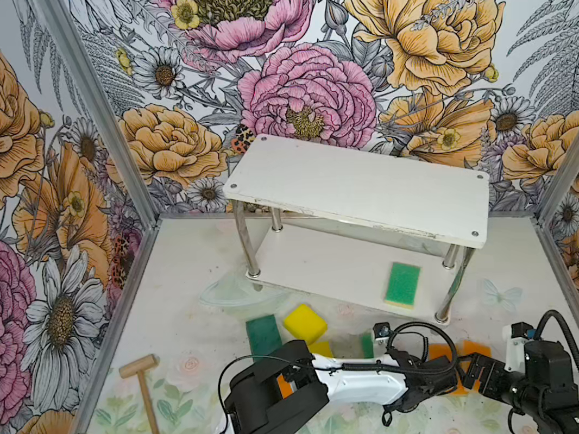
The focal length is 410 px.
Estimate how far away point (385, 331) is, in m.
0.814
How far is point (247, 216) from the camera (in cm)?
129.0
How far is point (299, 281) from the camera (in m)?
1.012
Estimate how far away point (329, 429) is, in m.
0.843
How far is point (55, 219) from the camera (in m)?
0.853
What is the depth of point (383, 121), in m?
1.055
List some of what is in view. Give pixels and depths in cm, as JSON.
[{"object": "small wooden mallet", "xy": [128, 368], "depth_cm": 91.4}]
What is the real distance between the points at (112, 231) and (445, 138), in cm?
90.6
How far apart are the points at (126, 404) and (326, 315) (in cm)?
47.8
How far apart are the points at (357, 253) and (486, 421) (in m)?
0.488
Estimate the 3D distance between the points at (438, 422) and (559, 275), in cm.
58.6
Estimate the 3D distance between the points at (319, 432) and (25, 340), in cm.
58.6
